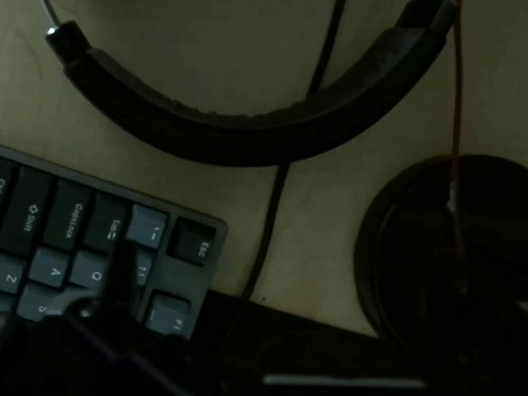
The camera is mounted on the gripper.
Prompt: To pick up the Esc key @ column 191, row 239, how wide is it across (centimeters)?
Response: Around 2.0 cm, I'd say.

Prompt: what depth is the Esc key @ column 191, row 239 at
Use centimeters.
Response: Around 26.1 cm.

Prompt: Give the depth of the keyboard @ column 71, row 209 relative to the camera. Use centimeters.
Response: Its depth is about 25.2 cm.

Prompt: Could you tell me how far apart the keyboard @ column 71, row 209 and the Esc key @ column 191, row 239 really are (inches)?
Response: My estimate is 2.3 in.

